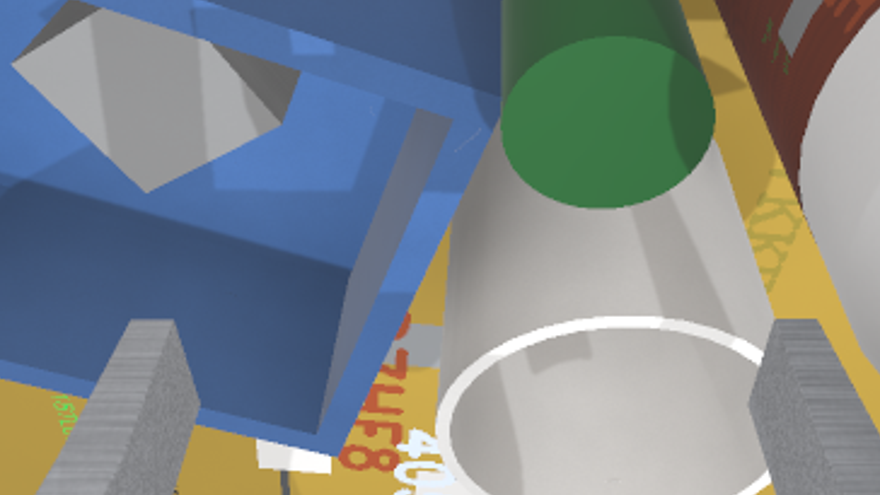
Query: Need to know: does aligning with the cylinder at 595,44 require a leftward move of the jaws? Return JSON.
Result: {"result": false}
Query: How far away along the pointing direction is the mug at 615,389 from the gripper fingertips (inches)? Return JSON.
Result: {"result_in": 2.2}
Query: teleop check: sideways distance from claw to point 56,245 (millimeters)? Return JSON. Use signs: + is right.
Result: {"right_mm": -114}
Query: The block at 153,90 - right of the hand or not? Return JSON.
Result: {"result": false}
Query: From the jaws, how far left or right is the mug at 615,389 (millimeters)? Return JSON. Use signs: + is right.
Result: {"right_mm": 38}
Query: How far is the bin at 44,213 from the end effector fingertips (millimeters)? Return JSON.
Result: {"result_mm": 161}
